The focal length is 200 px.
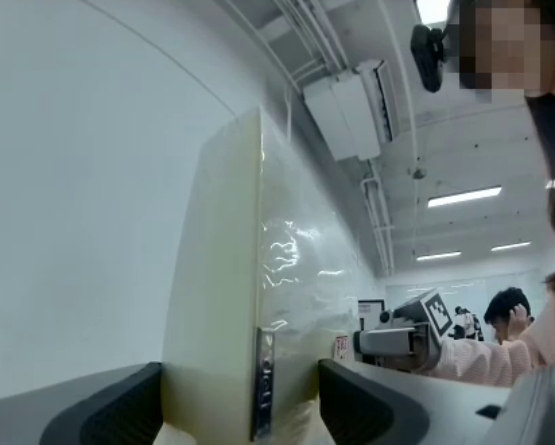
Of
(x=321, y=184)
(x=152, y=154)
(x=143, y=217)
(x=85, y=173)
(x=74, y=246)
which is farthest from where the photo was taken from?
(x=321, y=184)

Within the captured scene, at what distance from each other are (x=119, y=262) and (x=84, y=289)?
0.391 ft

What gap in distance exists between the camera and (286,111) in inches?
75.10

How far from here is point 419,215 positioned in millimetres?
4394

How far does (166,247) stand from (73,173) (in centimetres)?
34.9

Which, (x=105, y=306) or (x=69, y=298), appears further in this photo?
(x=105, y=306)

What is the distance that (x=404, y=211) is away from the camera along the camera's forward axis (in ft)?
14.795

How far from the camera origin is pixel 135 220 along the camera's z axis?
51.9cm

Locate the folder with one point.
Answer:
(221, 322)

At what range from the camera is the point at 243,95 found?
1.261 m

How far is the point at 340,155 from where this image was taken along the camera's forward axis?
7.692 feet

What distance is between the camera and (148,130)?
0.622 m

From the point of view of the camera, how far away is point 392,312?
28.4cm

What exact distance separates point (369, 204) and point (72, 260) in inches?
130.92

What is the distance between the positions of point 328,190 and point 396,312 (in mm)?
2446

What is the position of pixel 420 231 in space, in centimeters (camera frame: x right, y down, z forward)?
(382.9, 10.0, 499.4)

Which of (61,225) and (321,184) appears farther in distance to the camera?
(321,184)

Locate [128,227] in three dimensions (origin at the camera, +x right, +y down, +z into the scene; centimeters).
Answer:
(-42.4, -0.2, 49.5)
